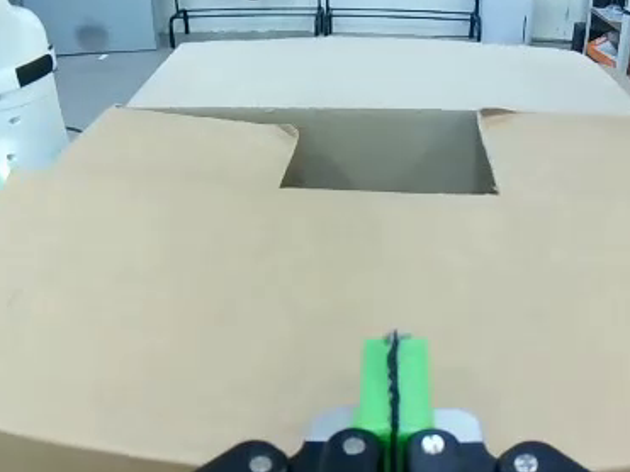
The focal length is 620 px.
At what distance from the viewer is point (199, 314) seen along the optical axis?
19.6cm

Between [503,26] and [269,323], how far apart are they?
3.800m

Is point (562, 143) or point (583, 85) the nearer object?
point (562, 143)

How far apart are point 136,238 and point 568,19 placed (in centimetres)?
416.4

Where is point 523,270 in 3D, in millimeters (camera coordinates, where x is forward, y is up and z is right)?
(205, -13, 73)

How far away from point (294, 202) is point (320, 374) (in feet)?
0.284

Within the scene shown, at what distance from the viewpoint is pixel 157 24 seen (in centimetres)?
373.8

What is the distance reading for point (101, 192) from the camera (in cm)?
25.5

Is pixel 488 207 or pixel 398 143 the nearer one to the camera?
pixel 488 207

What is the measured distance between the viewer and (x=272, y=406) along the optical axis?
167 mm

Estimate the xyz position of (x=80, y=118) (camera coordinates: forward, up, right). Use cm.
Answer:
(285.0, 57.6, -118.1)

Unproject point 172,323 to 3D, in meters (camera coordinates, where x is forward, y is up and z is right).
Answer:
(0.193, -0.029, -0.047)

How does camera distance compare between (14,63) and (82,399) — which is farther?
(14,63)

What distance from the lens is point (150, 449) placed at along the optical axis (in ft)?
0.511

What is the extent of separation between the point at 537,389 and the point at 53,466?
0.147 metres

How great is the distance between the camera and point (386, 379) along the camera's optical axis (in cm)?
13.7

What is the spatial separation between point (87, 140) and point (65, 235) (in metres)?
0.123

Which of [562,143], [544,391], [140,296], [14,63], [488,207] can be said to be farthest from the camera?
[14,63]

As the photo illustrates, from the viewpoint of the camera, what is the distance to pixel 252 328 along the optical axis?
0.190 meters

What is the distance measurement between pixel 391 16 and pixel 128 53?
1.778 m

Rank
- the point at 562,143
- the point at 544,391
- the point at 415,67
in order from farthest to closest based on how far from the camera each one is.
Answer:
1. the point at 415,67
2. the point at 562,143
3. the point at 544,391

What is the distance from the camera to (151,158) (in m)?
0.315

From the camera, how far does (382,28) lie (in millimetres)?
3877
